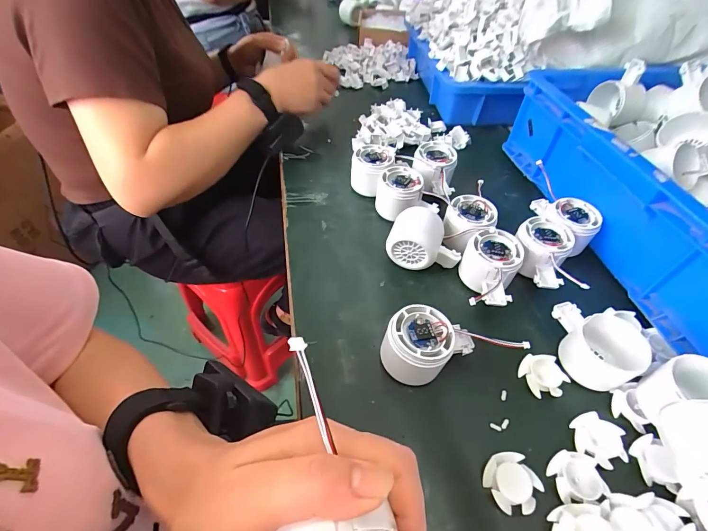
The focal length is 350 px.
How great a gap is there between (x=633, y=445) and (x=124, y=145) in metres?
0.600

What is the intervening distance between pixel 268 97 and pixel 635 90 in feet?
1.693

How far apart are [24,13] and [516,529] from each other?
67.1 centimetres

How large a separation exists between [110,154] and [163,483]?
0.404 meters

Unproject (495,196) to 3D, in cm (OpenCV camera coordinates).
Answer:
(21.1, -10.3, 52.0)

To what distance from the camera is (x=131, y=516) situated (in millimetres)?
183

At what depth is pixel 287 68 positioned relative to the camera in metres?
0.513

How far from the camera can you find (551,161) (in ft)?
1.611

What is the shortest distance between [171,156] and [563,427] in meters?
0.496

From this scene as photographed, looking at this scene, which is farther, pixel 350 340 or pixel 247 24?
pixel 247 24

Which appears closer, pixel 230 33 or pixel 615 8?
pixel 615 8

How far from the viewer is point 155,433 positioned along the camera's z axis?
0.641 ft

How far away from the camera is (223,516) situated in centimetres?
13.4

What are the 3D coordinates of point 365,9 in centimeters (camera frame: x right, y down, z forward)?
(3.0, -68.2, 93.3)

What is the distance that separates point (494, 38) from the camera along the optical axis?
1.969 feet

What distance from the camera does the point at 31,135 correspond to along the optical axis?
1.671 feet

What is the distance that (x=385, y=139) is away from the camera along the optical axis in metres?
0.563

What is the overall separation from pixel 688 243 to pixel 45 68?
692 mm

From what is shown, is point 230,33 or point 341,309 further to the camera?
point 230,33

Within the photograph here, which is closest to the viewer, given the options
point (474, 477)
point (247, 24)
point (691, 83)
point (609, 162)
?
point (474, 477)

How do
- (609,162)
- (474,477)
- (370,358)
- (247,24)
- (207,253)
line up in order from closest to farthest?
1. (474,477)
2. (370,358)
3. (609,162)
4. (207,253)
5. (247,24)

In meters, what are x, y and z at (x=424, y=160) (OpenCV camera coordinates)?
(0.096, -0.142, 0.471)

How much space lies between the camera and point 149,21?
1.389ft
